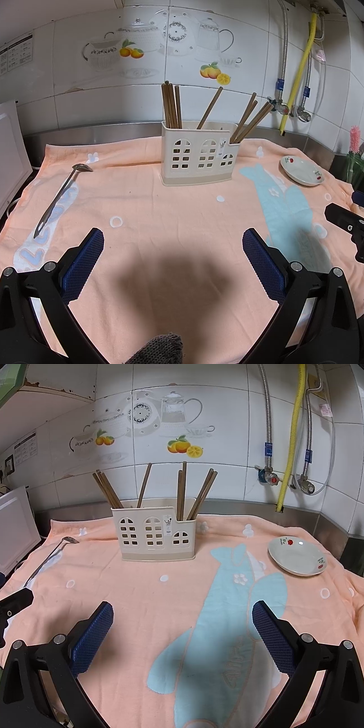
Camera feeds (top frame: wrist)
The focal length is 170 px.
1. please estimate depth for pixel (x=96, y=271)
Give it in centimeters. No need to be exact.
Around 21 cm.
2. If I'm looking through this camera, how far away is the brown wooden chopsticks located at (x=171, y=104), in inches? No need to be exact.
Somewhere near 11 in.
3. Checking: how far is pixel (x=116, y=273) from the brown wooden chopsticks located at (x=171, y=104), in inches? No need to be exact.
Estimated: 12 in.
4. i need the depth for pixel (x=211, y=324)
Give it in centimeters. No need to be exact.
I'd say 17 cm.
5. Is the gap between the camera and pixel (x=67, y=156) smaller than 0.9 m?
yes
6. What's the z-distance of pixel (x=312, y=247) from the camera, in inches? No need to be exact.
11 in from the camera.
